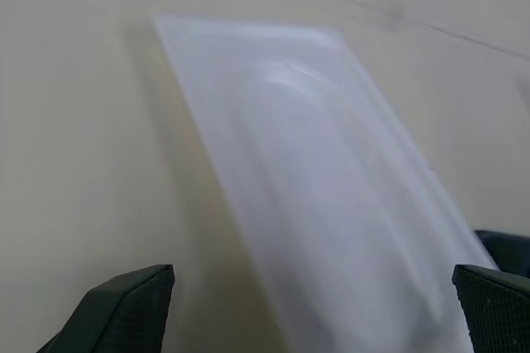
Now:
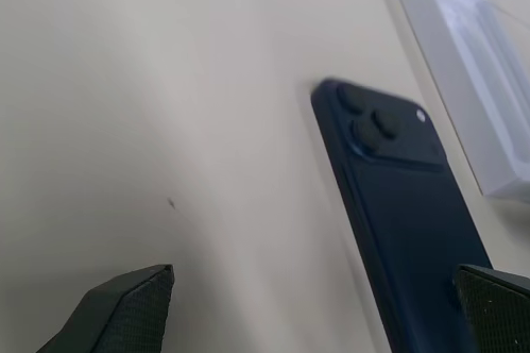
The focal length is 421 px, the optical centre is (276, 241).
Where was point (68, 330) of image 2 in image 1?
on the gripper
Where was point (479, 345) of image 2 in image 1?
on the gripper
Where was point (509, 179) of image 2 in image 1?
out of view
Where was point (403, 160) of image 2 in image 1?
out of view
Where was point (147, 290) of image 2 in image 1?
on the gripper
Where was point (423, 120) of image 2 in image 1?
out of view
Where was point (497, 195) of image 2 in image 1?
out of view
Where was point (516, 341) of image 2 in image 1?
on the gripper
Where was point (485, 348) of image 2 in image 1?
on the gripper
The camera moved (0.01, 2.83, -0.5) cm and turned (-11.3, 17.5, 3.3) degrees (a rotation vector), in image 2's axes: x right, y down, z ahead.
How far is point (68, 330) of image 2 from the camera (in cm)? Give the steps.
Match in image 1: it moves with the camera, so can't triangulate
Estimated depth ≈ 6.6 cm
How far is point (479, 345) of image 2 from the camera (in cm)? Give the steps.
Match in image 1: it moves with the camera, so can't triangulate
Estimated depth ≈ 9.1 cm
